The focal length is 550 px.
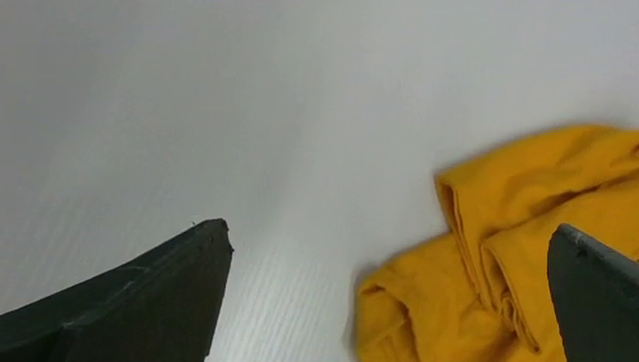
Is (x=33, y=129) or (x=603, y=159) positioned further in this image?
(x=603, y=159)

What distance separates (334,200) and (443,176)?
0.277 feet

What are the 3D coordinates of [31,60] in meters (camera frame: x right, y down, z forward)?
(-0.132, -0.056, 0.268)

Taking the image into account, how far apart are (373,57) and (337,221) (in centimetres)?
10.7

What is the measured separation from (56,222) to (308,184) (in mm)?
131

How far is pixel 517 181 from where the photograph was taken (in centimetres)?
40.4

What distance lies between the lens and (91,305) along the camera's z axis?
0.095 metres

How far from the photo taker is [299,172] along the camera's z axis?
1.078ft

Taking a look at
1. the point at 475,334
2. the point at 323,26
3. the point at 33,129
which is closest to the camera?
the point at 33,129

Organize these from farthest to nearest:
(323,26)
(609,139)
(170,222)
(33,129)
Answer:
(609,139)
(323,26)
(170,222)
(33,129)

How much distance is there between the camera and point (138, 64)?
28.9 cm

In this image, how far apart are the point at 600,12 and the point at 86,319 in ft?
1.623

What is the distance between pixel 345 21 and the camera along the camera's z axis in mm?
341

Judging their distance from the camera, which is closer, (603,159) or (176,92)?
(176,92)

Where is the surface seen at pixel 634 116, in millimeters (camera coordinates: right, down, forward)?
(293, -60, 479)

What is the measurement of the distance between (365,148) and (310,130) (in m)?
0.040

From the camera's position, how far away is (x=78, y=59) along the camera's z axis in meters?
0.277

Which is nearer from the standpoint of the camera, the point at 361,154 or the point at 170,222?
the point at 170,222

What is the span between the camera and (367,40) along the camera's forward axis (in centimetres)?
34.9

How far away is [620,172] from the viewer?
428 millimetres

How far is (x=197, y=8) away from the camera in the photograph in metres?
0.301

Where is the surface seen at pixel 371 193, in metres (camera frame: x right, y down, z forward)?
(0.034, 0.008, 0.351)

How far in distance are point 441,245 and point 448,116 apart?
9.0 cm
